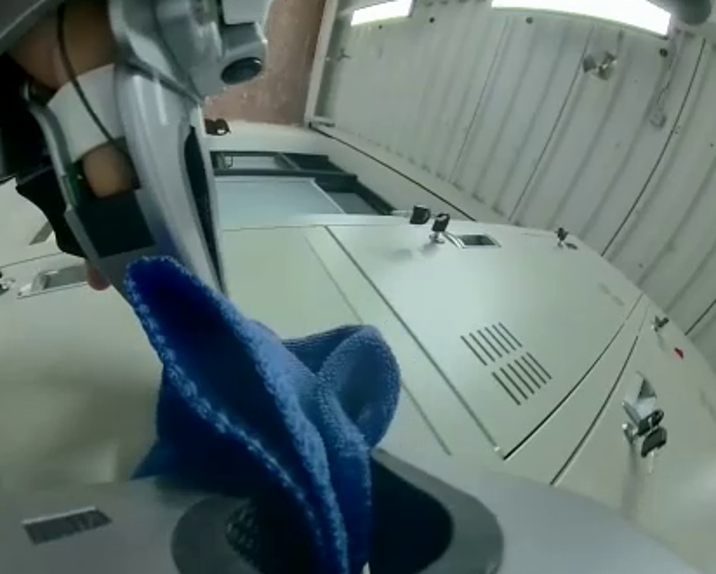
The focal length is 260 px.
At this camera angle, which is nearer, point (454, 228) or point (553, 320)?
point (553, 320)

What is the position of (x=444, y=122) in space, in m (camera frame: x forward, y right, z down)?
(2.349, 0.855, -1.632)

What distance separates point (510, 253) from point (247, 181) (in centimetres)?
277.1

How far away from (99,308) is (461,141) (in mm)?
2756

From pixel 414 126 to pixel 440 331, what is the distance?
10.198 feet

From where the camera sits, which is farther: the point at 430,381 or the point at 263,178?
the point at 263,178

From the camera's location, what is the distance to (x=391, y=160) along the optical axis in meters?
2.783

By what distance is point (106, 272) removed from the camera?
6.1 centimetres

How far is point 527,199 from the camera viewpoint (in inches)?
71.63

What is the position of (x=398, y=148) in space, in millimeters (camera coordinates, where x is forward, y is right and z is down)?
(2910, 484, -1622)

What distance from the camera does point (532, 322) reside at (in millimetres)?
238

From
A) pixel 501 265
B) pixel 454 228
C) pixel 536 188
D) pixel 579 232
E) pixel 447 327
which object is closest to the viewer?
pixel 447 327

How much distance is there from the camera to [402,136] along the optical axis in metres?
2.836

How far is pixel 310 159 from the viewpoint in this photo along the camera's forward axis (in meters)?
3.538

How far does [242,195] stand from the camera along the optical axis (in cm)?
224.5

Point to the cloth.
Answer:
[266, 439]

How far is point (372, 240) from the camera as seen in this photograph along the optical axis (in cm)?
28.3

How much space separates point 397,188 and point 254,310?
2.628 m
